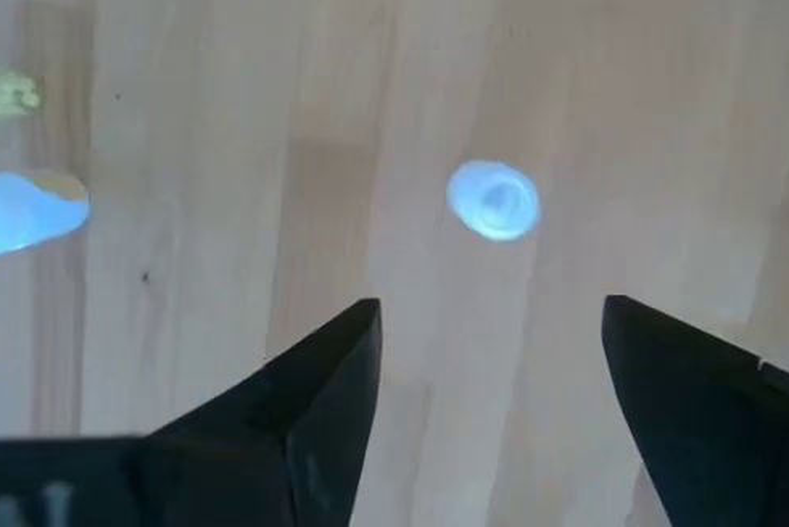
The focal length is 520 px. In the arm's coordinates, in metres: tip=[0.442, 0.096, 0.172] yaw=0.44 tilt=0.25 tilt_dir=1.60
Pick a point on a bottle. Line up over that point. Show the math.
Bottle: pixel (0, 211)
Going straight down, the gripper lands at: (431, 224)
Error right in the image: about -0.178 m
Error up in the image: about 0.012 m
Image right, in the arm's axes = (cos(yaw), sin(yaw)) = (cos(0.44), sin(0.44)) = (0.905, 0.426)
Image up, in the arm's axes = (-sin(yaw), cos(yaw)) = (-0.426, 0.905)
Move = error right * image right + error up * image up = -0.178 * (0.905, 0.426) + 0.012 * (-0.426, 0.905) = (-0.166, -0.065) m
Goal = tip + move = (0.442, 0.096) + (-0.166, -0.065) = (0.276, 0.031) m
Distance to move = sqrt((-0.166)^2 + (-0.065)^2) = 0.178 m
Lined up to begin with (within 0.02 m)? 0.178 >= 0.02, so no
